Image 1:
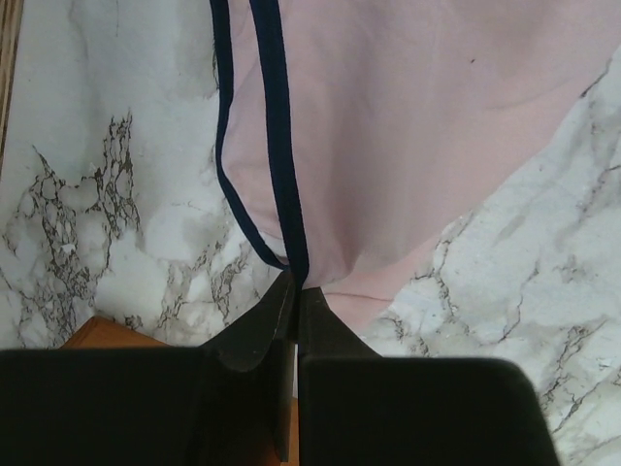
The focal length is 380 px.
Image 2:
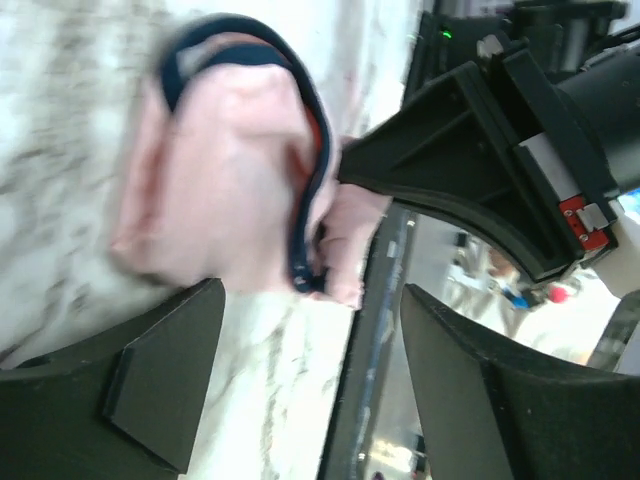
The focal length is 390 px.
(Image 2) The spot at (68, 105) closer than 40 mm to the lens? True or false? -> False.
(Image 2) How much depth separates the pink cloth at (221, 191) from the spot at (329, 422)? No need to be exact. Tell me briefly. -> Roughly 171 mm.
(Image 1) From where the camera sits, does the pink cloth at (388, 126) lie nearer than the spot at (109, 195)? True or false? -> True.
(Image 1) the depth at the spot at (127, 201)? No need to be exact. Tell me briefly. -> I'd estimate 202 mm.
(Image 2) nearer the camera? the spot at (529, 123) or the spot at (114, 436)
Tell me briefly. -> It's the spot at (114, 436).
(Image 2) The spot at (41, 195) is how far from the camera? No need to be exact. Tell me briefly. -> I'd estimate 92 mm.
